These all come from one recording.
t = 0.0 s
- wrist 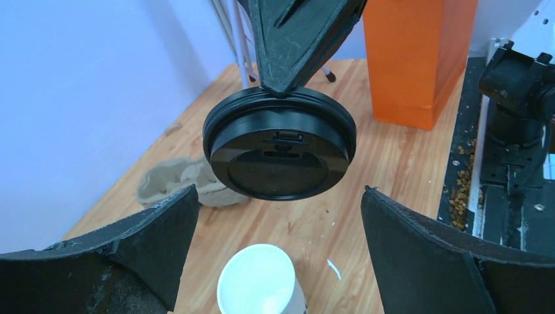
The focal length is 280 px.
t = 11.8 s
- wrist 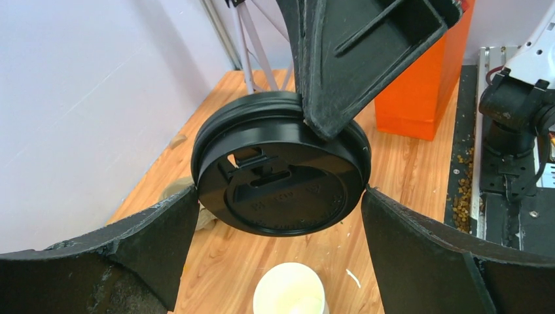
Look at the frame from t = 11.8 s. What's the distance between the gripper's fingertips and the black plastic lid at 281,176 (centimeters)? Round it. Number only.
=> 2
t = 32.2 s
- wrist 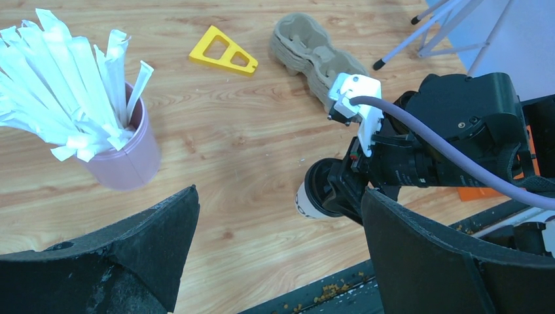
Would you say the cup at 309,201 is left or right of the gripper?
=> right
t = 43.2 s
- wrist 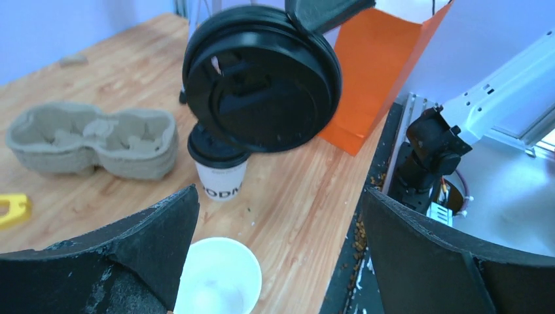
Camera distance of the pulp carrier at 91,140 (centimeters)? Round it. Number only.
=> 39
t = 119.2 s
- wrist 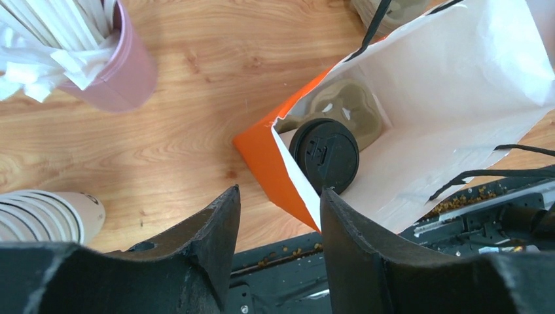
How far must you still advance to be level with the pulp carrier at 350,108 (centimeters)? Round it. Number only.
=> 26
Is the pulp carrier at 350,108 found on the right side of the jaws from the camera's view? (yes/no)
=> Yes.
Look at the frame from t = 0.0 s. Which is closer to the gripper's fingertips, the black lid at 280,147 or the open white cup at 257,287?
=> black lid
